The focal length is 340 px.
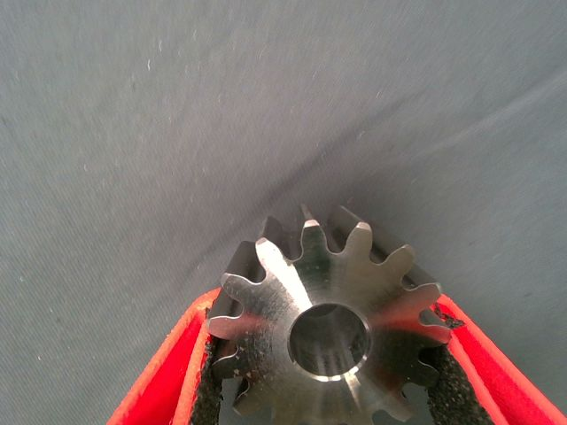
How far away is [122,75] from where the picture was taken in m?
0.09

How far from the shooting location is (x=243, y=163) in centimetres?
10.1

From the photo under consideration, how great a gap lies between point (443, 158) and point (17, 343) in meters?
0.15

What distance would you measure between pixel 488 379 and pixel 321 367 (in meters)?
0.03

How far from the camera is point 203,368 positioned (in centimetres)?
6.7

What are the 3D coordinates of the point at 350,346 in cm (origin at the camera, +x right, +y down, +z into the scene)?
(1.3, 3.0, 7.2)

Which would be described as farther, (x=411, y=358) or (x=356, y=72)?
(x=356, y=72)

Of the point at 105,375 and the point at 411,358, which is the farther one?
the point at 105,375

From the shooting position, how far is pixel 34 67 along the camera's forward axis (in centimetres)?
8.9

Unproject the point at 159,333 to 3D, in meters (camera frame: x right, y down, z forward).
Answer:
(-0.042, 0.040, 0.109)

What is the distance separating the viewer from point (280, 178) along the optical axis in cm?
10.3

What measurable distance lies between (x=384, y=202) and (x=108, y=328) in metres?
0.10

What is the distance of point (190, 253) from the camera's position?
104mm

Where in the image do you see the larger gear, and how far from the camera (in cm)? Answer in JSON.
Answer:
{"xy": [267, 302], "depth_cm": 6.8}

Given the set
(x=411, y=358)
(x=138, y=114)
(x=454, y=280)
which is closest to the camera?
(x=411, y=358)

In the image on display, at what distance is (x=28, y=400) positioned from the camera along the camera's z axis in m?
0.11

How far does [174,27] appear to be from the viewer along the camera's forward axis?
0.09 meters
